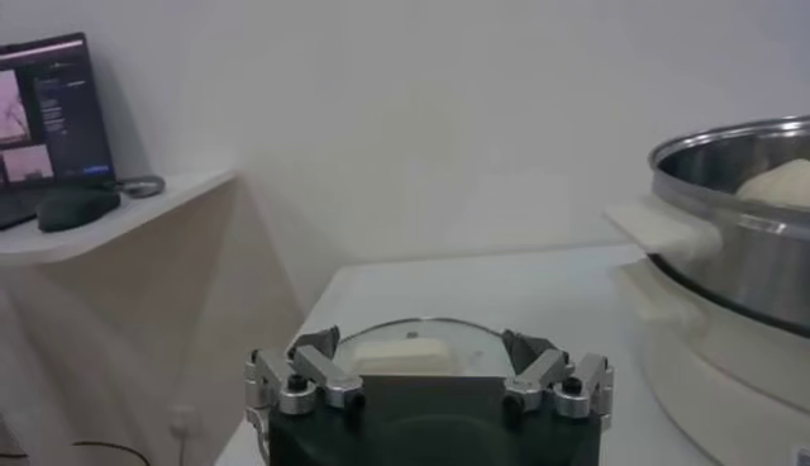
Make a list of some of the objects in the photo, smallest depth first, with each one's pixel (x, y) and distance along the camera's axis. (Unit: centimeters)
1. white electric steamer pot: [720, 295], 27.1 cm
2. white wall shelf: [22, 245], 47.4 cm
3. black computer mouse: [67, 209], 50.3 cm
4. laptop: [53, 136], 72.1 cm

